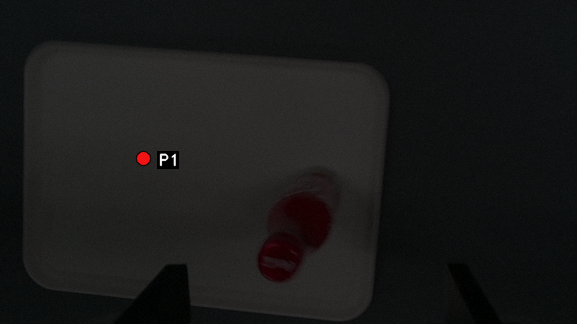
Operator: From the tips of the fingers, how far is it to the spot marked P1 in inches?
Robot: 13.3 in
